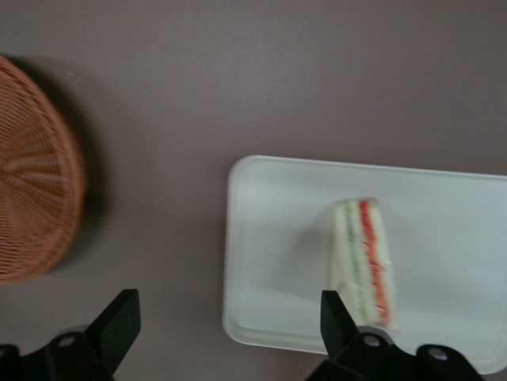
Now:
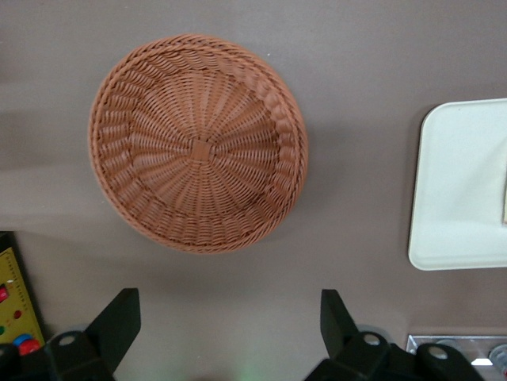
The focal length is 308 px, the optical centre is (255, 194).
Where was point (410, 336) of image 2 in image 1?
out of view
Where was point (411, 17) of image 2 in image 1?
[217, 56]
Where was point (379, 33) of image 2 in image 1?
[184, 68]
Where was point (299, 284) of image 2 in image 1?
hidden
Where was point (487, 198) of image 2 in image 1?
[312, 271]
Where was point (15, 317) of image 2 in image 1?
out of view
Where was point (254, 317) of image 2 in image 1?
hidden
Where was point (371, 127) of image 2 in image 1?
[179, 169]
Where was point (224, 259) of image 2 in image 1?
[29, 291]
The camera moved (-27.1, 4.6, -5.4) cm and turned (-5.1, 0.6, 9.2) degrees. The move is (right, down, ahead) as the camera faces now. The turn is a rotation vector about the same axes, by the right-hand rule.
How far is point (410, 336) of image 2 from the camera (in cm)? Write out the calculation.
Match in image 1: out of view, so can't triangulate
Estimated depth ≈ 56.4 cm
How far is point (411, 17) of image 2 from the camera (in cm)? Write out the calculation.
Match in image 1: (217, 56)
Lens distortion: small
Without the rotation = (217, 56) rotated by (5.1, -0.6, -9.2) degrees = (187, 30)
Shift in x = 187 − 411 = -224 px
Pixels from centre = 187 − 255 = -68 px
Depth = (focal length × move right − pixels from centre × move ahead) / shift = (308 × (-27.1) − (-68) × (-5.4)) / (-224) = (-8346.8 − 367.2) / (-224) = -8714 / (-224) = 38.9 cm
